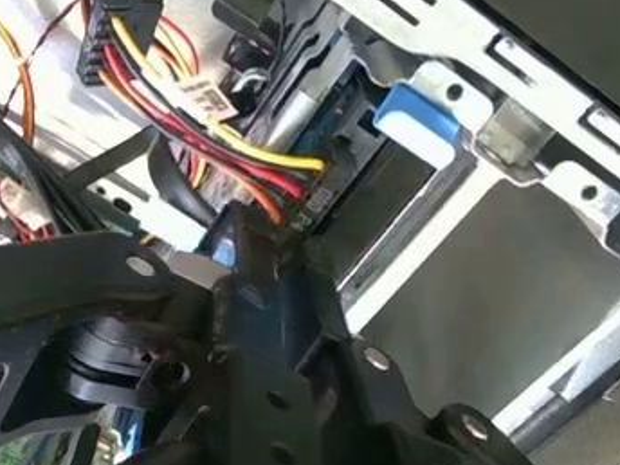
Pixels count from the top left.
Prompt: Which lies at a shorter distance from the camera: the spot at x=47, y=265 or the spot at x=579, y=83?
Response: I'd say the spot at x=47, y=265.

Prompt: What's nearer the camera in this picture, the spot at x=15, y=402 or the spot at x=404, y=89?
Response: The spot at x=15, y=402 is closer.

Prompt: which is deeper the spot at x=20, y=366 or the spot at x=110, y=18
Response: It would be the spot at x=110, y=18.

